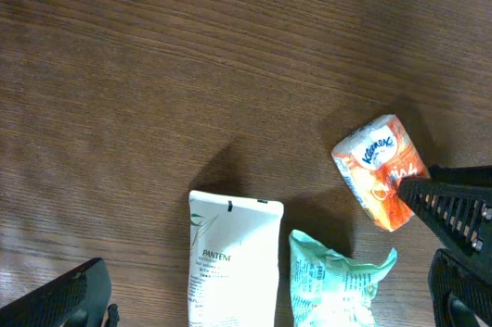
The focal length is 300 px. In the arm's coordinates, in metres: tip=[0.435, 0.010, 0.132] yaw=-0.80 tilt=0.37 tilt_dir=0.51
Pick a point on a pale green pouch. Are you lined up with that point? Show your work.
Pale green pouch: pixel (334, 281)
Where the gripper would land: (244, 201)
Error right in the picture ≈ 0.061 m
Error up in the picture ≈ -0.052 m
Picture right, in the arm's axes = (cos(yaw), sin(yaw)) = (cos(-0.80), sin(-0.80)) = (0.697, -0.717)
Picture up, in the arm's axes = (-sin(yaw), cos(yaw)) = (0.717, 0.697)
Move = error right × picture right + error up × picture up = 0.061 × (0.697, -0.717) + (-0.052) × (0.717, 0.697) = (0.005, -0.080) m
Goal = tip + move = (0.435, 0.010) + (0.005, -0.080) = (0.440, -0.070) m
Length of the move = √(0.005² + (-0.080)²) = 0.080 m
Lined up (within 0.02 m)? 0.080 ≥ 0.02, so no
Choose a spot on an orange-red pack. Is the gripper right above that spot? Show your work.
Orange-red pack: pixel (376, 157)
Where the gripper would land: (244, 201)
Error right in the picture ≈ 0.094 m
Error up in the picture ≈ 0.030 m
Picture right, in the arm's axes = (cos(yaw), sin(yaw)) = (cos(-0.80), sin(-0.80)) = (0.697, -0.717)
Picture up, in the arm's axes = (-sin(yaw), cos(yaw)) = (0.717, 0.697)
Move = error right × picture right + error up × picture up = 0.094 × (0.697, -0.717) + 0.030 × (0.717, 0.697) = (0.087, -0.046) m
Goal = tip + move = (0.435, 0.010) + (0.087, -0.046) = (0.522, -0.036) m
Length of the move = √(0.087² + (-0.046)²) = 0.098 m
Lined up (within 0.02 m)? 0.098 ≥ 0.02, so no
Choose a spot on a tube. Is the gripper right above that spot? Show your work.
Tube: pixel (234, 221)
Where the gripper would land: (244, 201)
Error right in the picture ≈ -0.007 m
Error up in the picture ≈ -0.013 m
Picture right, in the arm's axes = (cos(yaw), sin(yaw)) = (cos(-0.80), sin(-0.80)) = (0.697, -0.717)
Picture up, in the arm's axes = (-sin(yaw), cos(yaw)) = (0.717, 0.697)
Move = error right × picture right + error up × picture up = -0.007 × (0.697, -0.717) + (-0.013) × (0.717, 0.697) = (-0.014, -0.004) m
Goal = tip + move = (0.435, 0.010) + (-0.014, -0.004) = (0.421, 0.006) m
Length of the move = √((-0.014)² + (-0.004)²) = 0.015 m
Lined up (within 0.02 m)? 0.015 < 0.02, so yes
